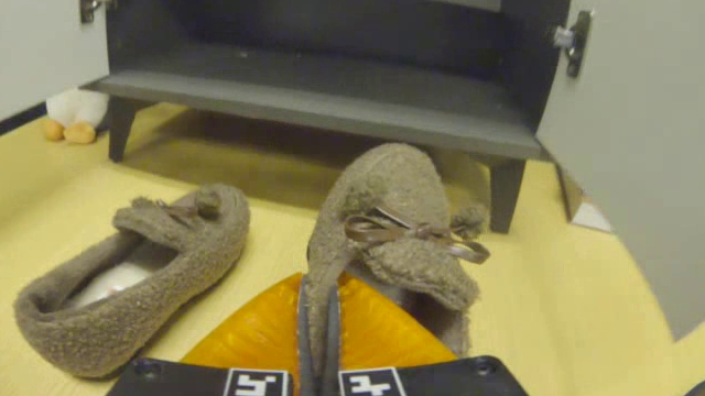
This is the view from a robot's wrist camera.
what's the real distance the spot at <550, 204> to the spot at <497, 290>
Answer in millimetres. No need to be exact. 186 mm
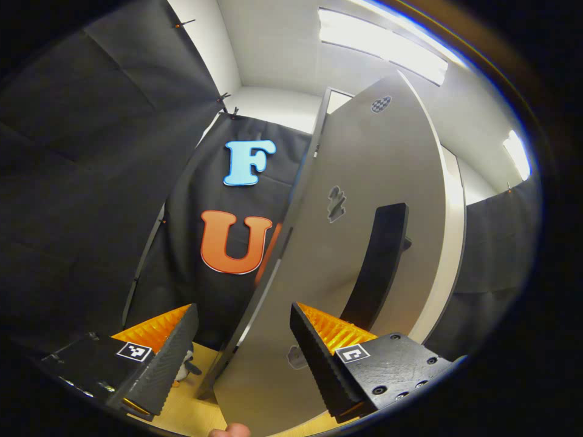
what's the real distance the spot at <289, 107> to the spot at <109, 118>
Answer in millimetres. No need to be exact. 2056 mm
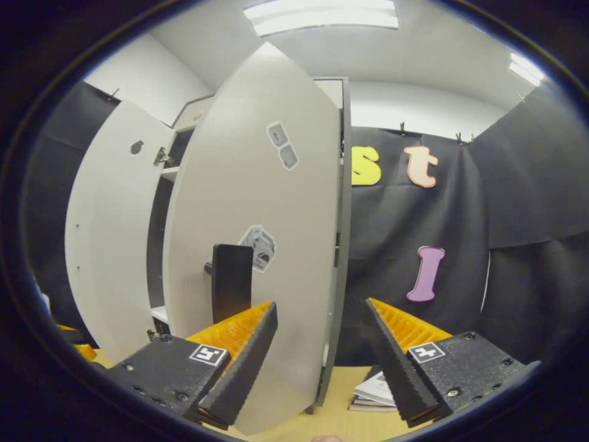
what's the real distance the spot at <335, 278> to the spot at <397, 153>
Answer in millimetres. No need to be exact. 833 mm
